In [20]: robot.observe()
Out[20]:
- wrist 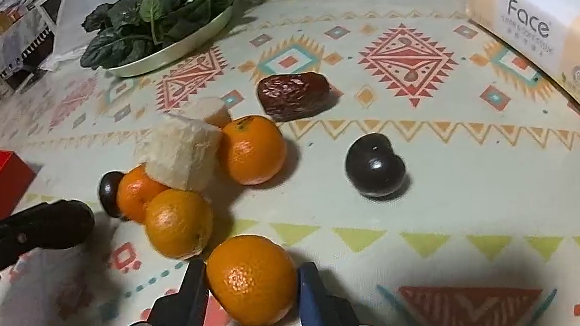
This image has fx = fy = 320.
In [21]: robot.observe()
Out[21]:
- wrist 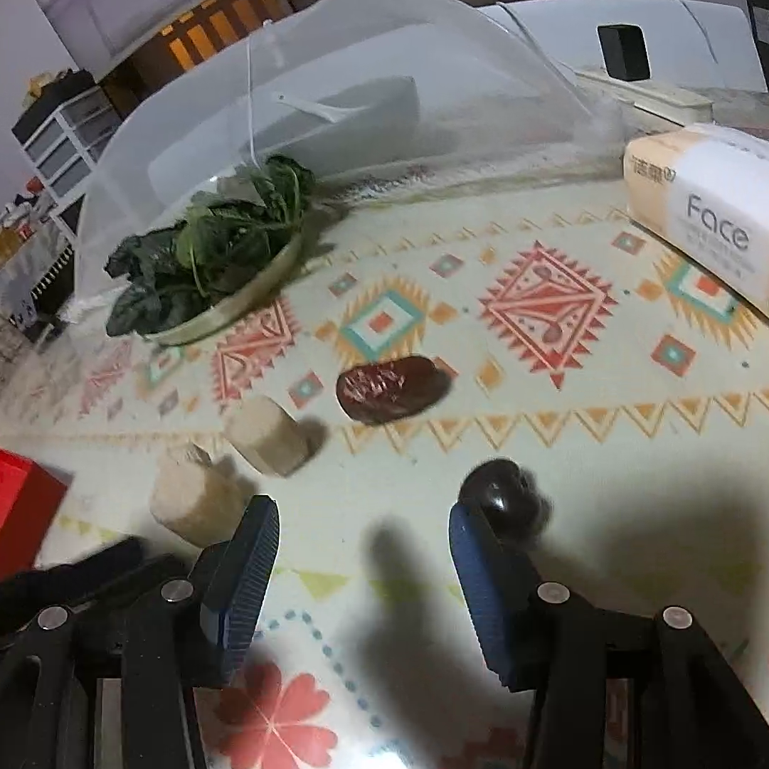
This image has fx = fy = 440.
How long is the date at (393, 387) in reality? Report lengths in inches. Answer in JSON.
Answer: {"result_in": 2.1}
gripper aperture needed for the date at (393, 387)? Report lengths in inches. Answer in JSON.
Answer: {"result_in": 1.0}
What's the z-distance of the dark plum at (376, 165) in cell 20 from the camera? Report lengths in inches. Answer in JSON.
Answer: {"result_in": 5.1}
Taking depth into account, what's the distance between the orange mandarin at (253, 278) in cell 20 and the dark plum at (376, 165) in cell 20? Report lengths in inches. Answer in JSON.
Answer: {"result_in": 2.8}
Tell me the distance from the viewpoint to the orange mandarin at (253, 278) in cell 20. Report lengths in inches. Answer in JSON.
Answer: {"result_in": 4.2}
